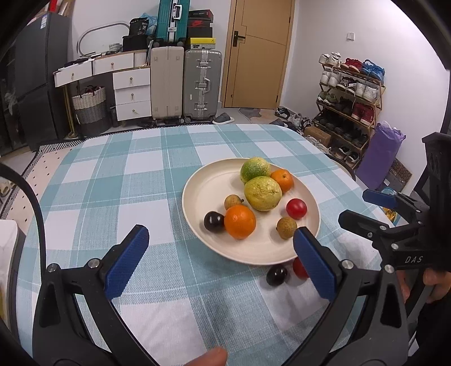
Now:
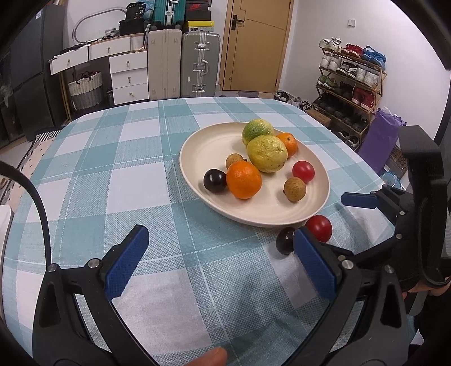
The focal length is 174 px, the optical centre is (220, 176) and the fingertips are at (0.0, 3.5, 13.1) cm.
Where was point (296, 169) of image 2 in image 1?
[290, 206]
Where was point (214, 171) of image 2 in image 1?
[213, 213]
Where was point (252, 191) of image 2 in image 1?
[246, 233]
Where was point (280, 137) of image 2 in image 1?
[275, 176]
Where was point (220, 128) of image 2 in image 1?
[220, 165]
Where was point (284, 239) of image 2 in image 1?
[273, 275]
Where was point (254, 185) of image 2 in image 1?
[248, 229]
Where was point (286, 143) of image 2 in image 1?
[281, 181]
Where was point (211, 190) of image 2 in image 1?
[210, 230]
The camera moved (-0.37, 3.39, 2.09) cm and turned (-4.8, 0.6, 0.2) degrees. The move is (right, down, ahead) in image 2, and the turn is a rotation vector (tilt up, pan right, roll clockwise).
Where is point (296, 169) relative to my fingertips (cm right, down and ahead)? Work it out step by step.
Match in image 1: (290, 206)
Lens distortion: too large to triangulate
Depth ≈ 21.5 cm
Right of the camera ≈ 10.1 cm
Down from the camera ≈ -0.9 cm
Offset = (right, down, depth) - fingertips = (10.1, -0.9, 21.5) - (0.0, 3.5, 13.1) = (10.1, -4.4, 8.4) cm
Between the fingers? no
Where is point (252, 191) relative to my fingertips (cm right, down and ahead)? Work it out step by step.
Match in image 1: (246, 233)
Lens distortion: too large to triangulate
Depth ≈ 17.4 cm
Right of the camera = (x - centre x) · depth / focal length = (252 - 220) · 17.4 / 174 = 3.2 cm
Down from the camera = (y - centre y) · depth / focal length = (191 - 176) · 17.4 / 174 = 1.5 cm
Offset = (right, down, depth) - fingertips = (3.2, 1.5, 17.4) - (0.0, 3.5, 13.1) = (3.2, -2.0, 4.3) cm
Between the fingers? no
